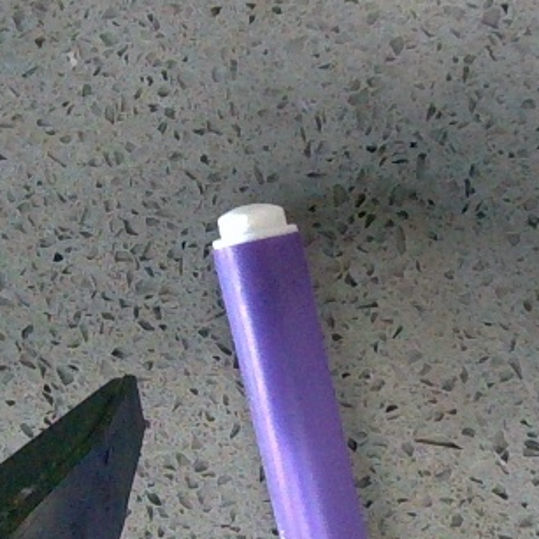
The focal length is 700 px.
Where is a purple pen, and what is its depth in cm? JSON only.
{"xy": [258, 250], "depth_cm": 11.8}
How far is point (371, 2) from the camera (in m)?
0.13
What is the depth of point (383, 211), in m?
0.13
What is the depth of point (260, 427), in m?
0.12
